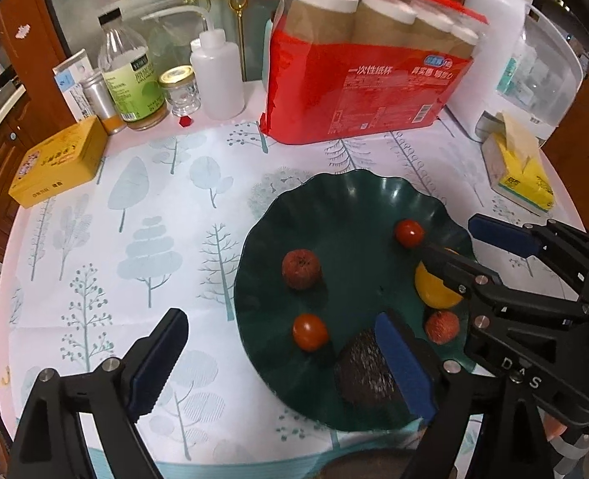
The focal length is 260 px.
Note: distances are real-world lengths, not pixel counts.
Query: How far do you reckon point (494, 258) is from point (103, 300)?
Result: About 449 millimeters
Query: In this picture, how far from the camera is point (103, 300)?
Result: About 203 millimeters
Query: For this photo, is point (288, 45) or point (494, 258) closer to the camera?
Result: Point (288, 45)
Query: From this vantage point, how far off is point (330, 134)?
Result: About 296 millimeters
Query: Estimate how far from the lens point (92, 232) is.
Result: About 236 millimeters
